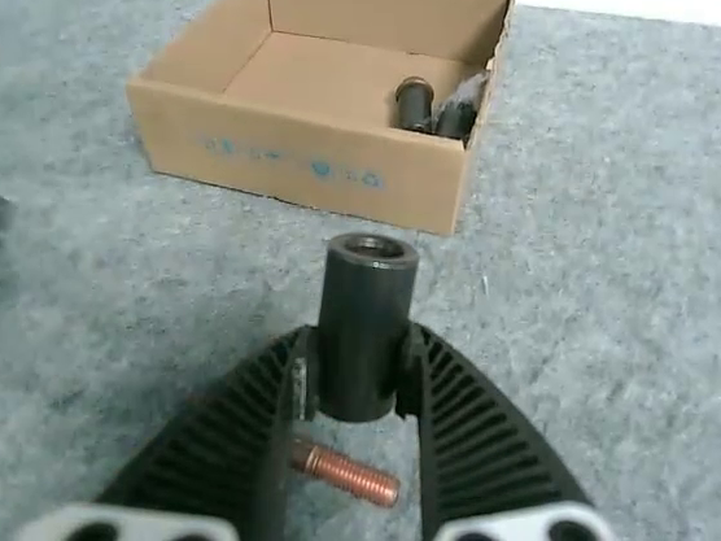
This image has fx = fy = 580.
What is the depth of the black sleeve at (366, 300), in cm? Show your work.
Real size: about 4.2 cm
Edges: (350, 422), (375, 234)
Size in pixels = sqrt((375 - 350)^2 + (422 - 234)^2) = 190 px
Depth = focal length * real size / size in pixels = 580 * 4.2 / 190 = 12.8 cm
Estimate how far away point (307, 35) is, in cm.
37.6
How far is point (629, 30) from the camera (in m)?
0.393
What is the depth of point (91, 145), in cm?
30.3
